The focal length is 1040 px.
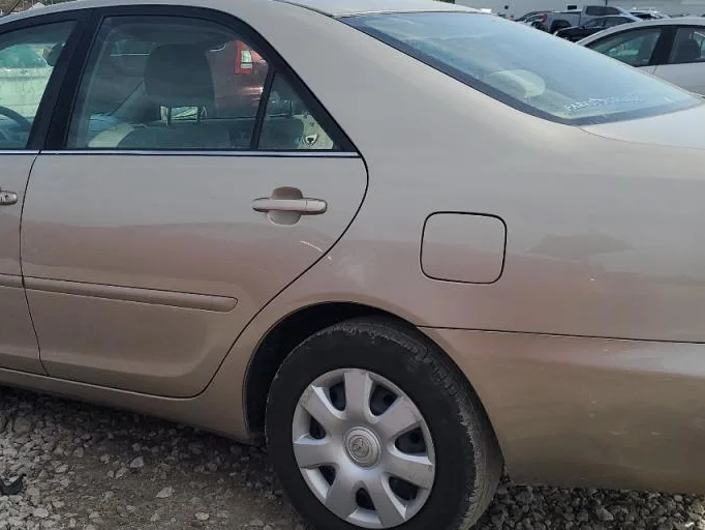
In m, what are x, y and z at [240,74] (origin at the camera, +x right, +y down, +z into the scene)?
(-0.36, -0.61, 3.32)

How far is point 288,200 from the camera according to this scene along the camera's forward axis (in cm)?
303

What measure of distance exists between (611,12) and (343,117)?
38.5 meters

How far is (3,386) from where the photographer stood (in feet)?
14.8

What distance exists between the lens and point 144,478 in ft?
12.2

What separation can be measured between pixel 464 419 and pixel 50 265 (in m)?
1.56

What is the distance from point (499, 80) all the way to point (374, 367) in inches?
36.6

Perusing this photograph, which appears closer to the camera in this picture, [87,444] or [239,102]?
[239,102]

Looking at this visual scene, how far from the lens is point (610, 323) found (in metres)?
2.60

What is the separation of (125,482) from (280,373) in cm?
94

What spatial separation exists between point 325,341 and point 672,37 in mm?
9673

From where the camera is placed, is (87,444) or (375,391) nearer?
(375,391)

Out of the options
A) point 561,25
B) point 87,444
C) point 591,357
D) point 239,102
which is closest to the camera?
point 591,357

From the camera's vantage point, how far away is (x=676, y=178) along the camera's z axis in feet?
8.50

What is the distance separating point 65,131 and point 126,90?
264mm

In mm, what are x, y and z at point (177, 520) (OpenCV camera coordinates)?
(-589, 857, 3437)

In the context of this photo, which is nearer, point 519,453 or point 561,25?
point 519,453

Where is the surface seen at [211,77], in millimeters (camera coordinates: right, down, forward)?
(-465, -617, 3403)

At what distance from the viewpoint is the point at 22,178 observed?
142 inches

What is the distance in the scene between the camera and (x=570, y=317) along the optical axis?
104 inches

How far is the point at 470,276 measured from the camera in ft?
9.00

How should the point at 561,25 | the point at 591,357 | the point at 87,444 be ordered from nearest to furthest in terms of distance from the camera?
the point at 591,357 → the point at 87,444 → the point at 561,25

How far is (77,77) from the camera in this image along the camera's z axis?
3.66 m
